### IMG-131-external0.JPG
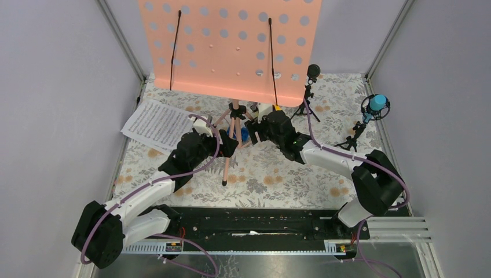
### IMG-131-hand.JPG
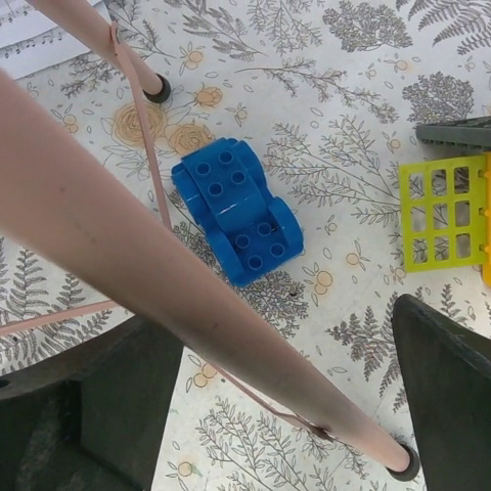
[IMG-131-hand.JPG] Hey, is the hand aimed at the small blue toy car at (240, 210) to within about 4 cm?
No
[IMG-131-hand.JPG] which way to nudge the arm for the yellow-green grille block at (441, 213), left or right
Right
